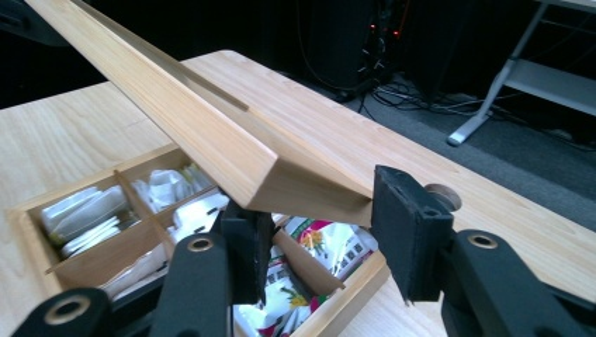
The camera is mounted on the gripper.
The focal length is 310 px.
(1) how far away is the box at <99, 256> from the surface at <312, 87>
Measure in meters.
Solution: The distance is about 1.666 m.
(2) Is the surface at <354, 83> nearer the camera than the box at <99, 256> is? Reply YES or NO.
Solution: NO
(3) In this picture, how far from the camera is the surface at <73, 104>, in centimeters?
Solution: 47.7 cm from the camera.
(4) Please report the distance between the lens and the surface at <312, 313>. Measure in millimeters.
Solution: Estimated at 195 mm.
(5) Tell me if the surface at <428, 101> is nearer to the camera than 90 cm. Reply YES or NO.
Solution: NO
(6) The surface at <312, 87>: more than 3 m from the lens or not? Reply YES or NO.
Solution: NO
